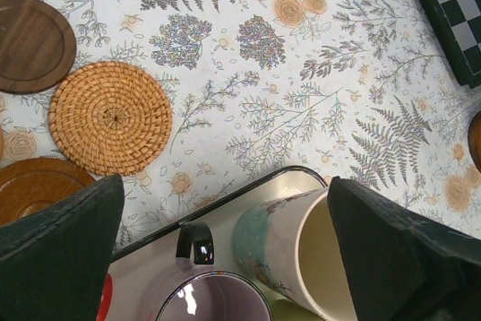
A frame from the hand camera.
Compared with the jaws, is the round mid-brown coaster located at [111, 115] on the left or the right?
left
With 10 cm more along my pointing direction, would I still be short of the round mid-brown coaster located at [111, 115]? (yes/no)
yes
Is the tray located at [140, 260] less than 10 cm away from the gripper tips or not? (yes/no)
no
For the next grasp on the purple cup, shift left or shift right?
left
please estimate depth for the purple cup
Round it.
34 cm
